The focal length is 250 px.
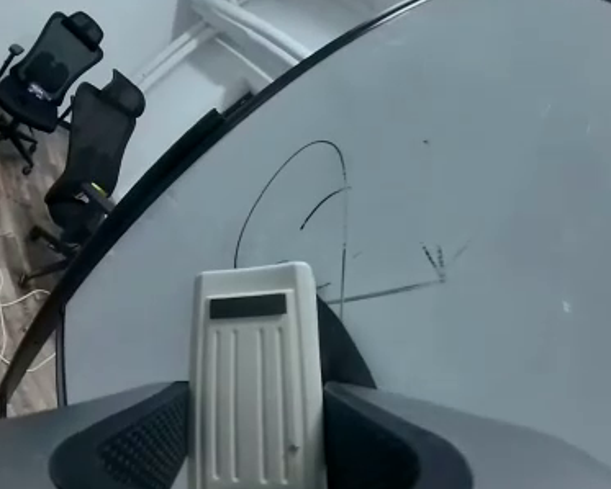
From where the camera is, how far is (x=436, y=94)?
168 millimetres

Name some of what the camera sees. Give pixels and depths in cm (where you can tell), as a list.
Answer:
- whiteboard (526, 228)
- eraser (254, 399): 7.8 cm

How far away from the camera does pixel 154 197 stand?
23.5 centimetres

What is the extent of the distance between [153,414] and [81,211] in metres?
1.280

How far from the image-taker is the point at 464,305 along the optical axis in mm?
104

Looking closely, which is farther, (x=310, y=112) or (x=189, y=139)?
(x=189, y=139)

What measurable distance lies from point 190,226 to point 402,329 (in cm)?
17.1

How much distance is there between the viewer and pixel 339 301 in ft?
0.405

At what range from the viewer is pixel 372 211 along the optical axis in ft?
0.462

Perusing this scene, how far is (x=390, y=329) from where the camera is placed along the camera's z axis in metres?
0.110

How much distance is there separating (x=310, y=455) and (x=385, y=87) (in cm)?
24.0

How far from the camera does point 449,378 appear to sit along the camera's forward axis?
92mm

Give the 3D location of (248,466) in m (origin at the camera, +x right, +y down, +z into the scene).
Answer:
(-0.016, 0.077, 0.065)

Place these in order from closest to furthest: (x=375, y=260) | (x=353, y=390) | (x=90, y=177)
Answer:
(x=353, y=390)
(x=375, y=260)
(x=90, y=177)

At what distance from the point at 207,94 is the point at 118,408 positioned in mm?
2706

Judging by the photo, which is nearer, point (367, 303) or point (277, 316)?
point (277, 316)

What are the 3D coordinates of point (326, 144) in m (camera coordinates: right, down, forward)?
(0.017, -0.072, 0.178)

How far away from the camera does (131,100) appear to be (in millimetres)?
1026
